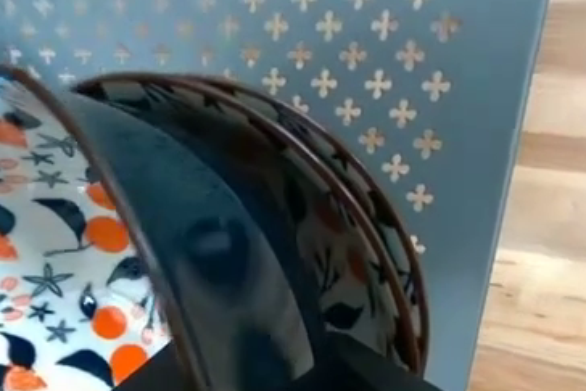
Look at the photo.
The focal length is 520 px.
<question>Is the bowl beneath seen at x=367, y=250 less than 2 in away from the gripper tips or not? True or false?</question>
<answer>true</answer>
